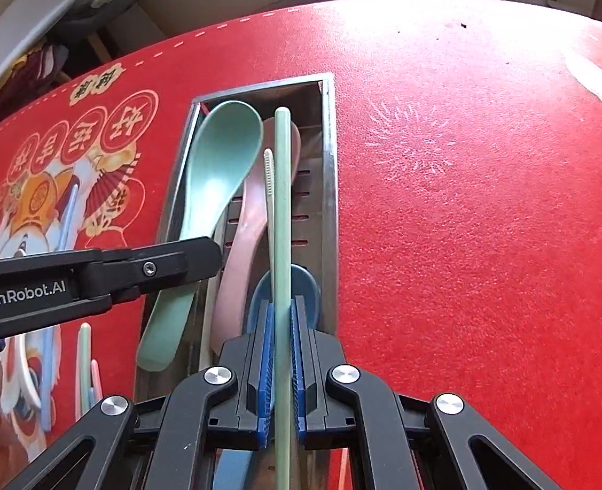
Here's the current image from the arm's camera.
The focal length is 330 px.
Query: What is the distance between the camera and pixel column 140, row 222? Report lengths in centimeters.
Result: 23 centimeters
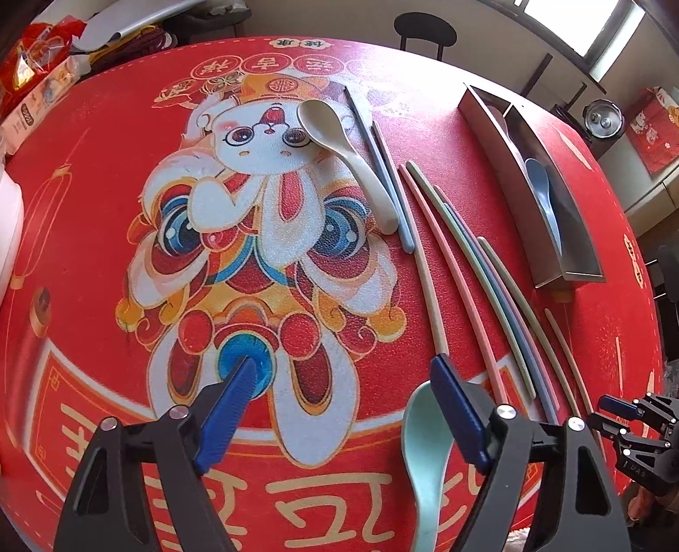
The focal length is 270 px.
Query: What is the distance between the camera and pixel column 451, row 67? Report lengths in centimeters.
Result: 38 centimeters
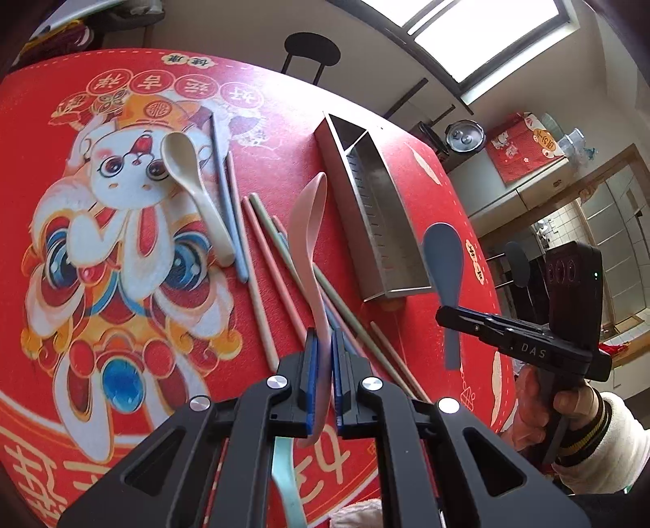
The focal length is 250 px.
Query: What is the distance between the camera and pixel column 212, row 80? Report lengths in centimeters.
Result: 28 centimeters
